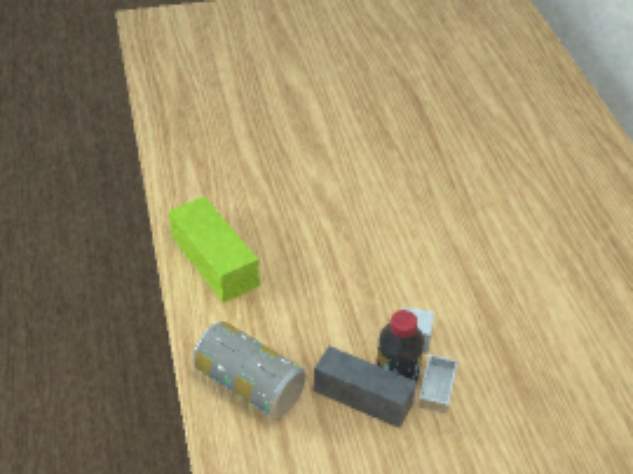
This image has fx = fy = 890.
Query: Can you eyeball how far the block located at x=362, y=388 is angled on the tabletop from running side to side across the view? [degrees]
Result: 27
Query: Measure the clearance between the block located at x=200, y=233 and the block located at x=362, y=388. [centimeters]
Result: 16
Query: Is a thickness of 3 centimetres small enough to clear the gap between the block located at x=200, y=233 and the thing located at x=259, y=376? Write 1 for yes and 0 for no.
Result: 1
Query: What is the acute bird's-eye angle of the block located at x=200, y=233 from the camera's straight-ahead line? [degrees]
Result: 34
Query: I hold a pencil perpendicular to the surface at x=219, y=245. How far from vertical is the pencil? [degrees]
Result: 0
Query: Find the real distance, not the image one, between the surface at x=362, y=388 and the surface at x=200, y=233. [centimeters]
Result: 31
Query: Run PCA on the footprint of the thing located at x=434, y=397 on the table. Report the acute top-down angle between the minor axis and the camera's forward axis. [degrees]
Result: 75
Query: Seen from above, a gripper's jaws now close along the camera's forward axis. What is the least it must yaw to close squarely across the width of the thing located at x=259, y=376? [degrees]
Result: 36
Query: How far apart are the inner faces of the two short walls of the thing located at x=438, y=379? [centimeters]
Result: 6
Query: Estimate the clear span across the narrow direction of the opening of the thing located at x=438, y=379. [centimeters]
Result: 3
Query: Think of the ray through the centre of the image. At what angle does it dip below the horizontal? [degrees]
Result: 45
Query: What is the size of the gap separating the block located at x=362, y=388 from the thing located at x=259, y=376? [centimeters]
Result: 1
